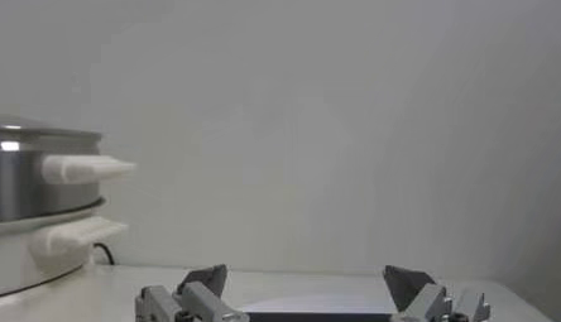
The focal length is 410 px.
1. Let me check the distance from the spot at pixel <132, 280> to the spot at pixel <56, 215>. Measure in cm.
32.5 cm
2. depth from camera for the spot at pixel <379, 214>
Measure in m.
0.688 m
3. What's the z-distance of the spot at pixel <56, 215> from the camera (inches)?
13.9 in
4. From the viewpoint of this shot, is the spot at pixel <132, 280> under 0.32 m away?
Nope
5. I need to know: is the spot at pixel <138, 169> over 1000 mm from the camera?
Nope
